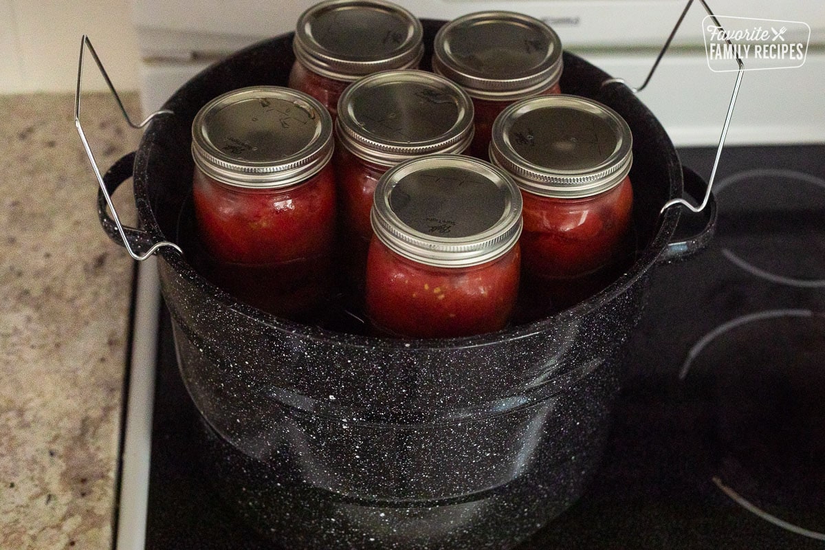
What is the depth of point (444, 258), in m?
0.459
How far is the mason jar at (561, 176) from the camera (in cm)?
51.2
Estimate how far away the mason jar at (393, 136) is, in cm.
52.1
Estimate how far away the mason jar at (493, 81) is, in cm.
57.8
